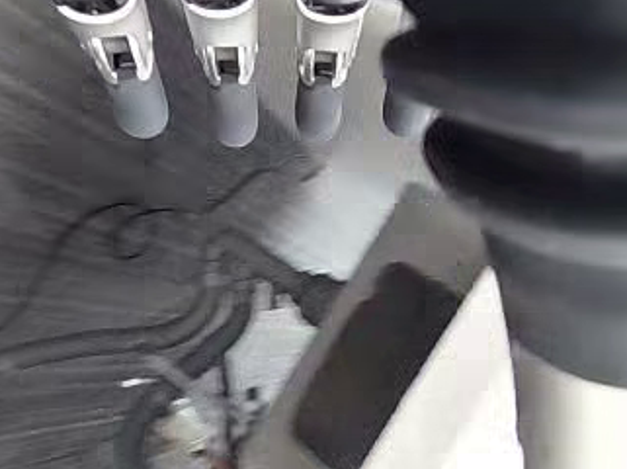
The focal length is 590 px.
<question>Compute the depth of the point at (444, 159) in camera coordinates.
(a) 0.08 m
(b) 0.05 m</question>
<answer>(a)</answer>
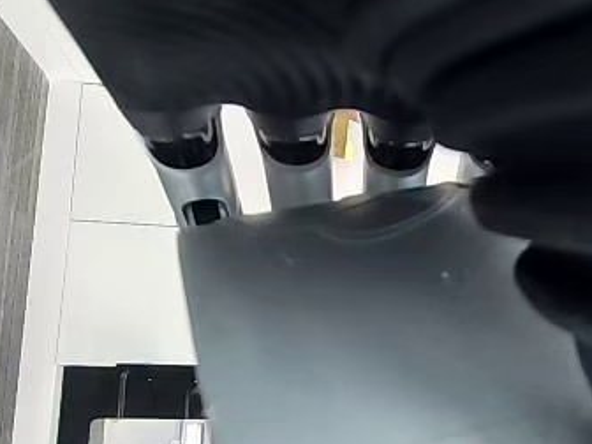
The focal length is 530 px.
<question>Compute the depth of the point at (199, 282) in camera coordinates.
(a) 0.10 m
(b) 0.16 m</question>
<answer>(a)</answer>
